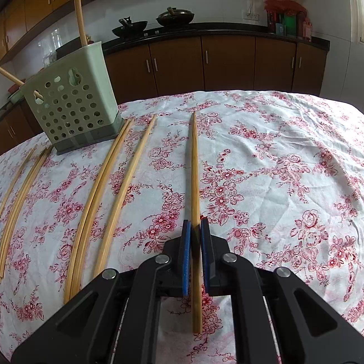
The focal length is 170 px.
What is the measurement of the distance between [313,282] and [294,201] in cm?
7.5

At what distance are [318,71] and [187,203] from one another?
1809mm

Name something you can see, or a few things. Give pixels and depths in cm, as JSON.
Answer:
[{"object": "green holder", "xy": [73, 103], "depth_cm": 18.7}, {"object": "single bamboo chopstick", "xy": [195, 168], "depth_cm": 17.3}, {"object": "flowered cloth", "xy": [308, 182], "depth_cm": 14.1}]

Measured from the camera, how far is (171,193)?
158 mm

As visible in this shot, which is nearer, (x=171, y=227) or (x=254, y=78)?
(x=171, y=227)

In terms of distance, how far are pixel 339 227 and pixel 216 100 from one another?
0.275 meters

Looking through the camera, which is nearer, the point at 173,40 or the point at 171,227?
the point at 171,227

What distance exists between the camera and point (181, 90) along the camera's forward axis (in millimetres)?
1258

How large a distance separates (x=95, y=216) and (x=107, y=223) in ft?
0.059

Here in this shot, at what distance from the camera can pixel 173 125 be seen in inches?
9.31

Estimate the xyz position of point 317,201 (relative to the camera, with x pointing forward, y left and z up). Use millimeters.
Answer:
(125, -127, -19)

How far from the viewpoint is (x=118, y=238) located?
0.135 meters

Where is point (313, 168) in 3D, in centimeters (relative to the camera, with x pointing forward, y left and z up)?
(15.2, -14.6, 1.6)

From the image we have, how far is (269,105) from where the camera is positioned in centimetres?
25.7

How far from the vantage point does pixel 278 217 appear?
0.124 meters

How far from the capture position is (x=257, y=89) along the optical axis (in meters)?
1.225

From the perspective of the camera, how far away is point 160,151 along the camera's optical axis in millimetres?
204

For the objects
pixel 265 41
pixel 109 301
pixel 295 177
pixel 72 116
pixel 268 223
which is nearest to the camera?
pixel 109 301
